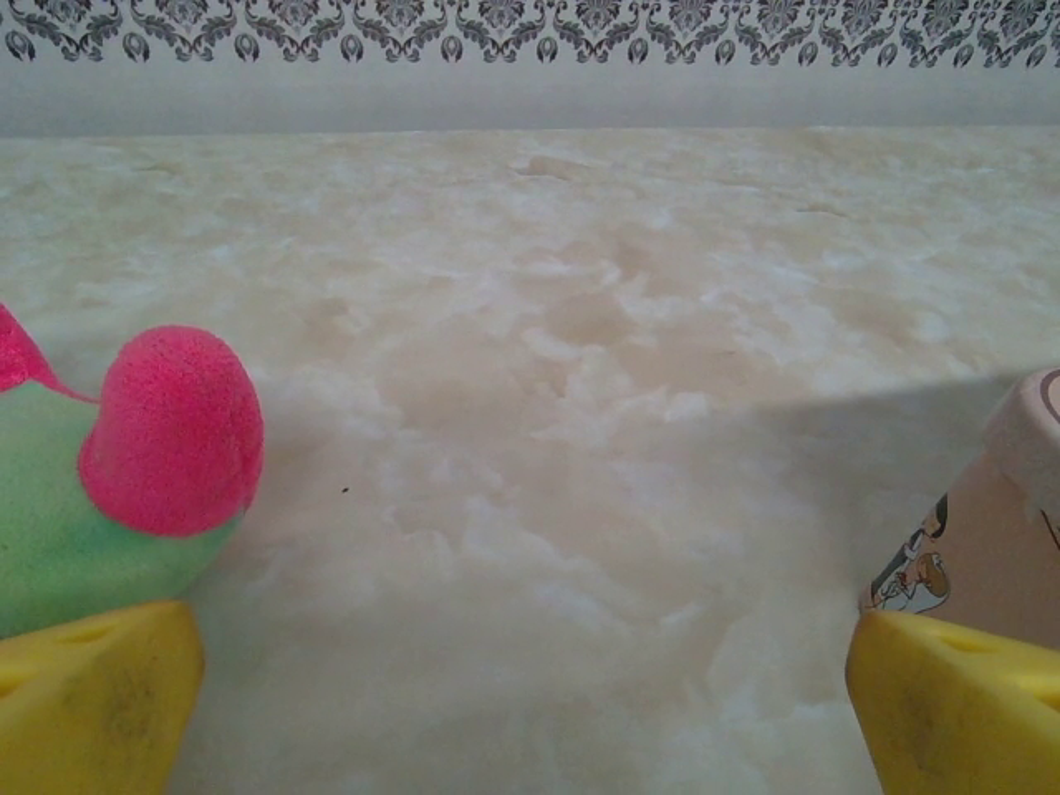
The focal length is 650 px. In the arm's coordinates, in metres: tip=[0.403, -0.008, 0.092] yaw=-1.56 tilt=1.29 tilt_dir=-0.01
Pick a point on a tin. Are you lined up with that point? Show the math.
Tin: at (994, 497)
Spot straight below the gripper: below the picture
Gap right in the picture ≈ 0.102 m
Gap up in the picture ≈ 0.044 m
Picture right, in the arm's axes = (cos(yaw), sin(yaw)) = (cos(-1.56), sin(-1.56)) = (0.011, -1.000)
Picture up, in the arm's axes = (-sin(yaw), cos(yaw)) = (1.000, 0.011)
Move = gap right × picture right + gap up × picture up = 0.102 × (0.011, -1.000) + 0.044 × (1.000, 0.011) = (0.045, -0.102) m
Goal = tip + move = (0.403, -0.008) + (0.045, -0.102) = (0.448, -0.110) m
Length of the move = √(0.045² + (-0.102)²) = 0.111 m
Lined up (within 0.02 m)? 0.111 ≥ 0.02, so no
